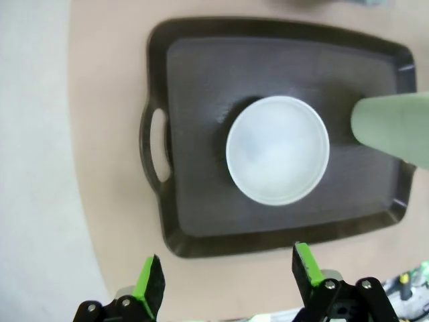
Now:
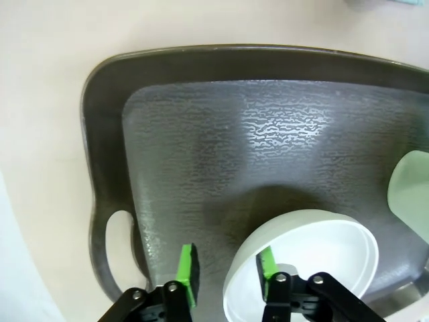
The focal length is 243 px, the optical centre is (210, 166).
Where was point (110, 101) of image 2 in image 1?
[161, 46]
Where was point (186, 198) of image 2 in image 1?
[201, 103]
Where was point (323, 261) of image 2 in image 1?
[292, 149]
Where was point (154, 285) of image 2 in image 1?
[176, 173]
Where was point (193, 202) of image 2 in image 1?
[205, 105]
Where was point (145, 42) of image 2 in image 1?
[180, 18]
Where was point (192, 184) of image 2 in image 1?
[204, 93]
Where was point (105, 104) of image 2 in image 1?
[158, 47]
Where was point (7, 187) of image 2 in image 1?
[78, 101]
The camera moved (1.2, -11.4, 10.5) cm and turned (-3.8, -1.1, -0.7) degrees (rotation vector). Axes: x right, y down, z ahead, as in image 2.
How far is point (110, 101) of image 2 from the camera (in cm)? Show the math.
Match in image 1: (161, 46)
Lens distortion: too large to triangulate
Estimated depth: about 13.8 cm
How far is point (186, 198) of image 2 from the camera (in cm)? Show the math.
Match in image 1: (201, 103)
Lens distortion: small
Corrected for the turn = (201, 103) rotated by (3.8, 1.1, 0.7) degrees = (206, 85)
Shift in y = 85 - 198 = -113 px
Pixels from centre = 85 - 166 = -81 px
Depth = (focal length * move down - pixels from centre * move ahead) / shift = (243 * (-11.4) - (-81) * 10.5) / (-113) = (-2770.2 - (-850.5)) / (-113) = -1919.7 / (-113) = 17.0 cm
